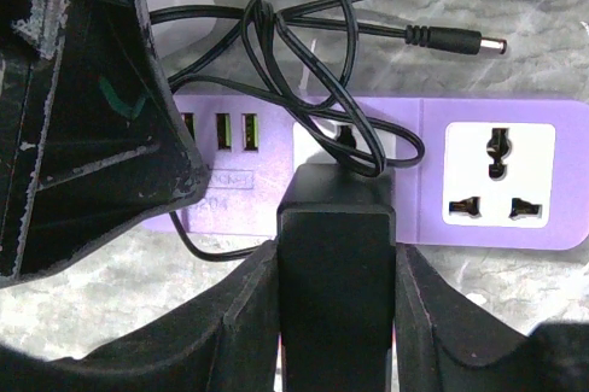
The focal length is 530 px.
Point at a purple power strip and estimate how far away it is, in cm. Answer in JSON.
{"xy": [251, 177], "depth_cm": 17.8}
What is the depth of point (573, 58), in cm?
18.5
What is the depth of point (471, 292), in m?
0.209
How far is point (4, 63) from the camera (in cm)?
8.5
